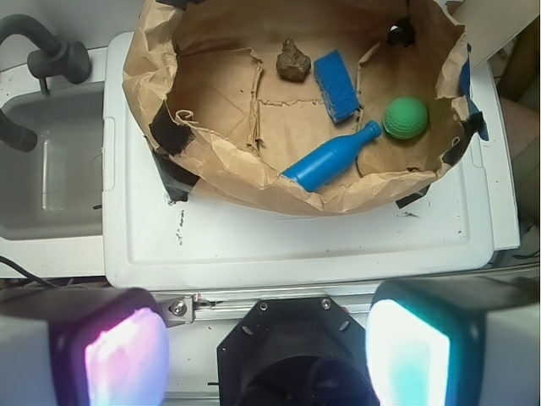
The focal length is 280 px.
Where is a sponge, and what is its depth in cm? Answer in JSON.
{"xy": [337, 85], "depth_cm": 27.0}
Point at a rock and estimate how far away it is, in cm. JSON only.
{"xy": [293, 62], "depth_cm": 27.4}
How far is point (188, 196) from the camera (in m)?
0.298
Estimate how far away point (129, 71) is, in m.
0.209
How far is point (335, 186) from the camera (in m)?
0.271
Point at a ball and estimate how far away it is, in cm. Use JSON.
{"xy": [406, 118], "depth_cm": 25.9}
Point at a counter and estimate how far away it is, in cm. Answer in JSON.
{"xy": [295, 245], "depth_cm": 28.8}
